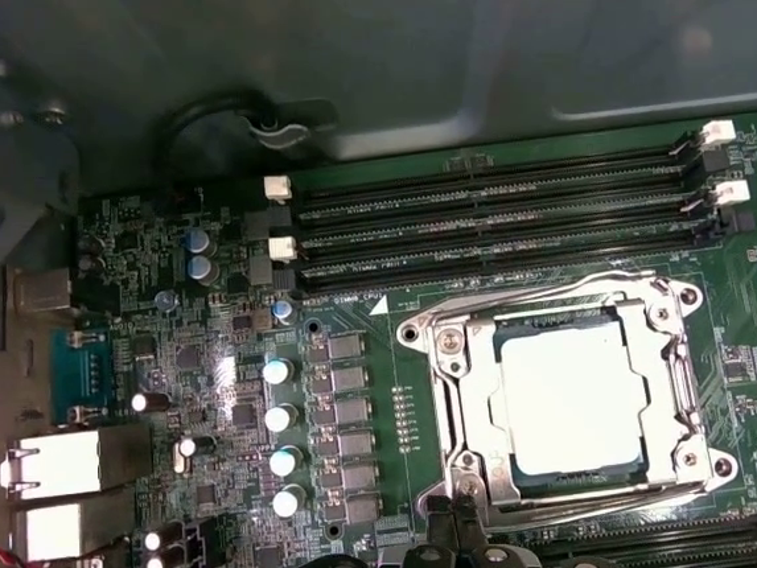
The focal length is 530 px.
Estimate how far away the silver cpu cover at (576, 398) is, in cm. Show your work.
Real span: about 8.2 cm
Endpoints: (437, 420), (693, 380)
Apparent span = sqrt((693 - 437)^2 + (420 - 380)^2) = 259 px
Depth = focal length * real span / apparent span = 530 * 8.2 / 259 = 16.8 cm
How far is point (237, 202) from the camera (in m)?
0.184
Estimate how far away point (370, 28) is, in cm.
12.6
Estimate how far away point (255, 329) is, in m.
0.176
